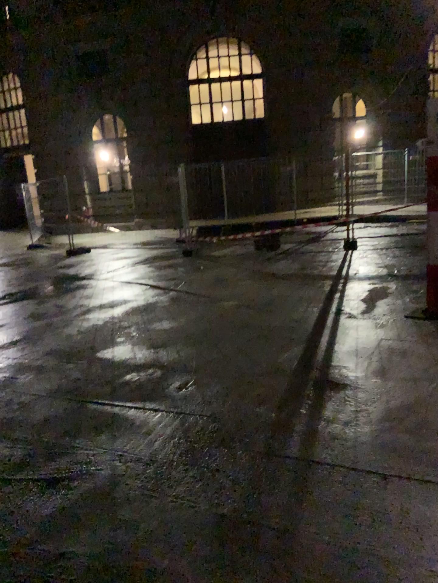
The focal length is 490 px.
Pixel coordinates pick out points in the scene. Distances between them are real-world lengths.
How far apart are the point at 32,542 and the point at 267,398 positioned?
5.41 ft

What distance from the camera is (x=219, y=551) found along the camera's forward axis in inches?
72.7

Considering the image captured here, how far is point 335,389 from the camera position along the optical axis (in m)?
3.26

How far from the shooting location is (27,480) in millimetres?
2408

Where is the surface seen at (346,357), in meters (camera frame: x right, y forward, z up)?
(1.00, 3.77, -0.56)

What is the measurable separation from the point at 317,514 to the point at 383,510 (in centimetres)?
27

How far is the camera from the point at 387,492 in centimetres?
213

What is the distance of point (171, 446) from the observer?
8.62 feet

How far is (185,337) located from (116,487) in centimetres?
233

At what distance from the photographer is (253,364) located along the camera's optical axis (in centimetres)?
379

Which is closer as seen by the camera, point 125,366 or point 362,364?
point 362,364

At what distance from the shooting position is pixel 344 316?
473 cm

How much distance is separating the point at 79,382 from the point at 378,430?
2133 mm

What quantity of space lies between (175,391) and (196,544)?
1491 millimetres

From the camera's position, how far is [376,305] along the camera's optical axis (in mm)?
4941

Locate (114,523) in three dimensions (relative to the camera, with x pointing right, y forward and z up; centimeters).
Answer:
(-44, 206, -101)

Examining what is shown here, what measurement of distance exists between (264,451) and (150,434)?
0.67 metres

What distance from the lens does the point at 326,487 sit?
7.21 feet

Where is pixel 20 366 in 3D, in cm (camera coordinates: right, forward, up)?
(-163, 401, -67)
